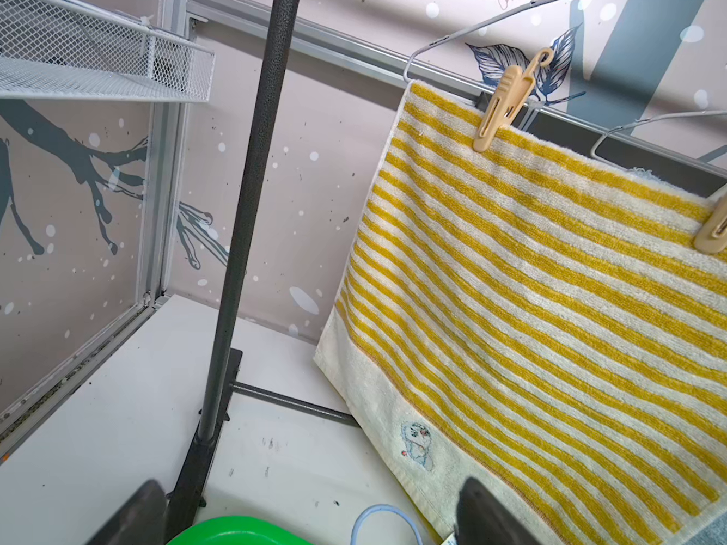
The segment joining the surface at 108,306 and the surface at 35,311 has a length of 0.154 m.
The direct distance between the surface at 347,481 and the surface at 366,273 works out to 0.232 m.
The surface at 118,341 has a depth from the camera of 0.472 m.
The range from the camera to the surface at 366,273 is 0.405 m.
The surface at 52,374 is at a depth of 0.427 m.
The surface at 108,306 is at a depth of 0.529 m.
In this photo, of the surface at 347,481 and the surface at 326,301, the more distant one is the surface at 326,301.
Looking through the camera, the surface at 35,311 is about 0.377 m away.
